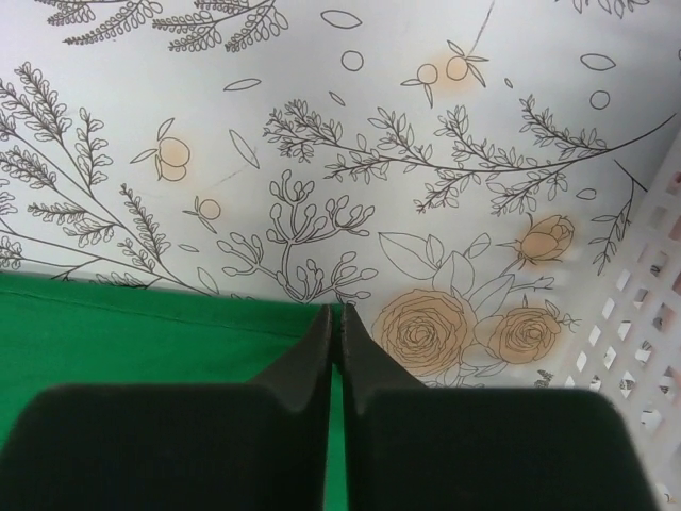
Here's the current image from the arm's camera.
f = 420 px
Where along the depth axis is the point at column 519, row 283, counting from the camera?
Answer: About 15.4 centimeters.
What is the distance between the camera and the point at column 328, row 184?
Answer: About 13.6 centimeters.
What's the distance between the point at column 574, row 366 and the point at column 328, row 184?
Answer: About 10.8 centimeters.
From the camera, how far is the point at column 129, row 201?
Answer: About 13.4 centimeters.
